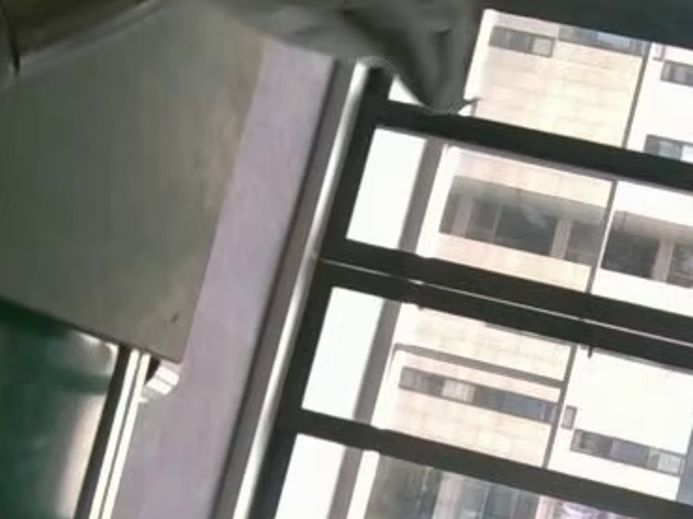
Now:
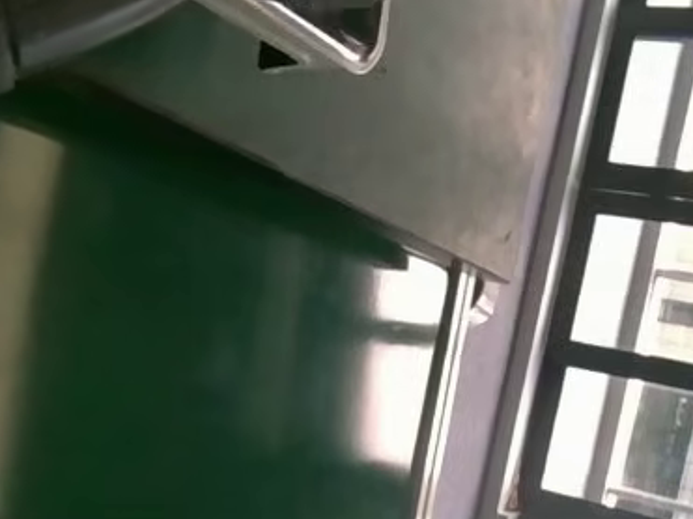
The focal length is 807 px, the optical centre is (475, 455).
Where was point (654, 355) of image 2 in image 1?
[388, 428]
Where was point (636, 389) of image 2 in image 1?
[372, 457]
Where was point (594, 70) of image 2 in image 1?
[336, 150]
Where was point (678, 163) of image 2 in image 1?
[419, 247]
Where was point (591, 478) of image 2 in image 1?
out of view
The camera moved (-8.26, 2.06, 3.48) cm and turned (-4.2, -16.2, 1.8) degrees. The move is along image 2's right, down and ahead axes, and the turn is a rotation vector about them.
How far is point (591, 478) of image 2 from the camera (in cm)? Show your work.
In image 1: out of view, so can't triangulate
Depth by eye: about 253.4 cm
